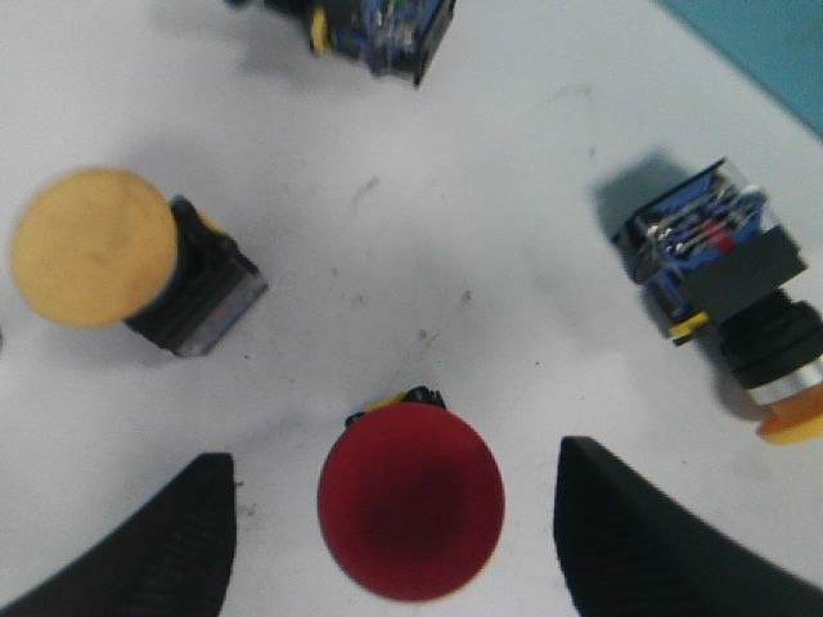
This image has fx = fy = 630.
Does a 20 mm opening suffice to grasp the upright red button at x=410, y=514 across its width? no
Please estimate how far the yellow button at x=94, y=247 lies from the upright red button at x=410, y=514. 0.090 m
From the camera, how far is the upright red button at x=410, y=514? 0.128 m
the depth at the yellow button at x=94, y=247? 0.141 m
